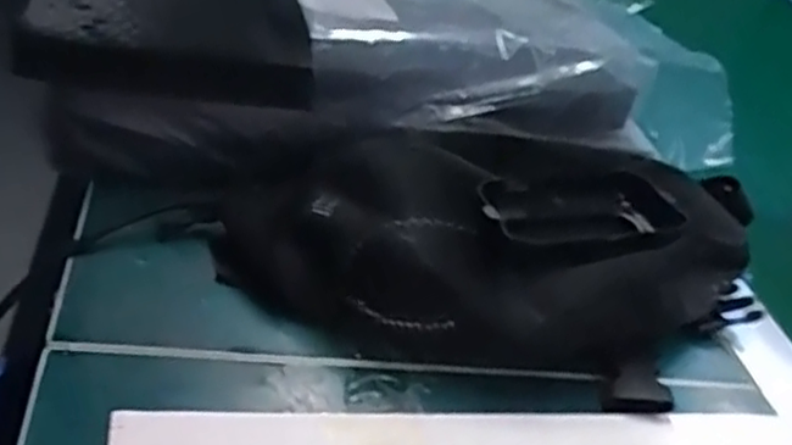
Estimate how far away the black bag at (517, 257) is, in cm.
44.2
